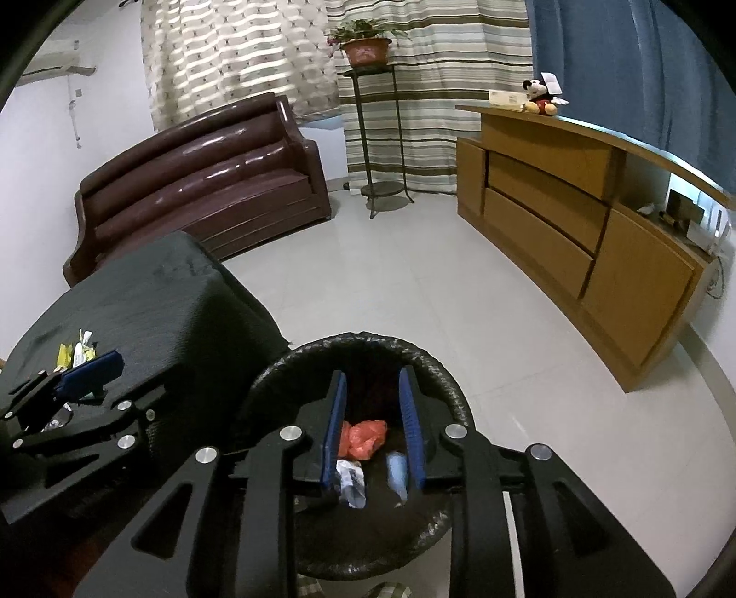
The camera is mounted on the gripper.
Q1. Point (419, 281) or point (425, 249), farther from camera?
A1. point (425, 249)

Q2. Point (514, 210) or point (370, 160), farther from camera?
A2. point (370, 160)

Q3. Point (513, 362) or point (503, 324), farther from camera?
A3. point (503, 324)

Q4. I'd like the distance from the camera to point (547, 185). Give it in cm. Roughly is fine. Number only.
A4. 76

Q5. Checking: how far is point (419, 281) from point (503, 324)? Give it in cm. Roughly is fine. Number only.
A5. 40

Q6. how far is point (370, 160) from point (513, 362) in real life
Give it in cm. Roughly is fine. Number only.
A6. 164

